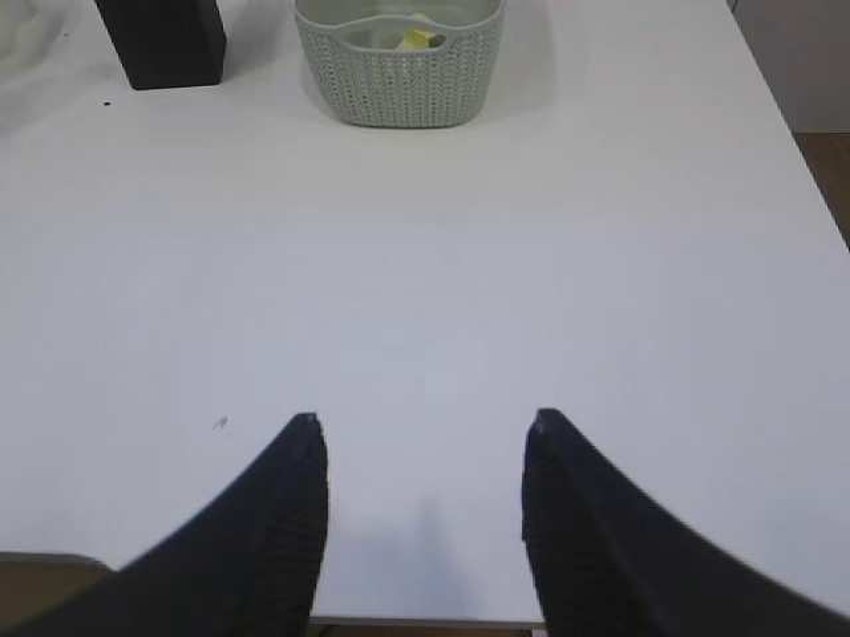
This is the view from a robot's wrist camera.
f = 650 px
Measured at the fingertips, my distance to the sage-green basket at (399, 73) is 39.1 cm.
